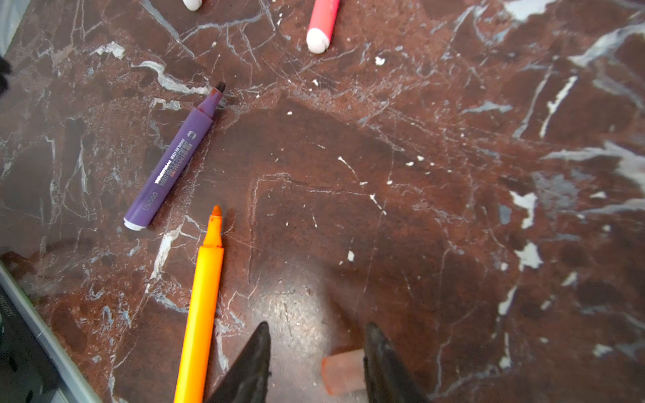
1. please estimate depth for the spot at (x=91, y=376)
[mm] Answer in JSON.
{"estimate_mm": 175}
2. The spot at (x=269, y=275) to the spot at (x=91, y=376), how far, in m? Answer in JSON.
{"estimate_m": 0.169}
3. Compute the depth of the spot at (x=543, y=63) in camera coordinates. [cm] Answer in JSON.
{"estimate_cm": 11.5}
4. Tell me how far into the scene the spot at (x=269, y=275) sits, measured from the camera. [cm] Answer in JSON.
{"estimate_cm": 14.3}
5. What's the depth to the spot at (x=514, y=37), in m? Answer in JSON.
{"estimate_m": 0.121}
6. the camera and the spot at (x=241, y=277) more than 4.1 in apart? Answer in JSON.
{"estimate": true}
